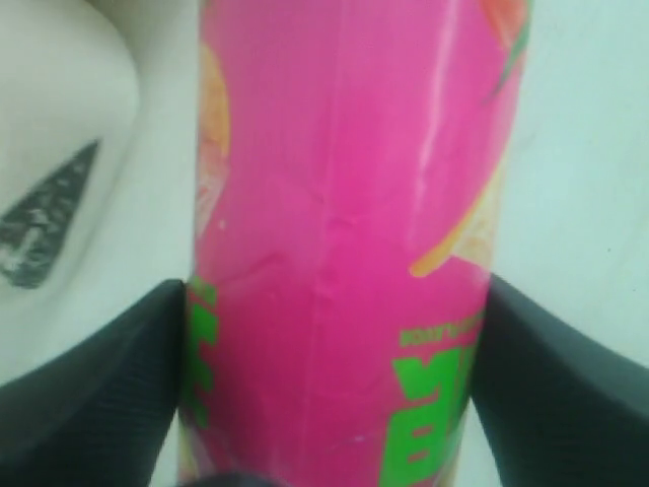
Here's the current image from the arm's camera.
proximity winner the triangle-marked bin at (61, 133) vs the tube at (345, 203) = the tube
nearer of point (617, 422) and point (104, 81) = point (617, 422)
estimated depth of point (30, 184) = 17.7cm
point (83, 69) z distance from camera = 18.8cm
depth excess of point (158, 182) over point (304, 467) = 15.8cm
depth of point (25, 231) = 18.9cm
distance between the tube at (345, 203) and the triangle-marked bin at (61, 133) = 14.1cm
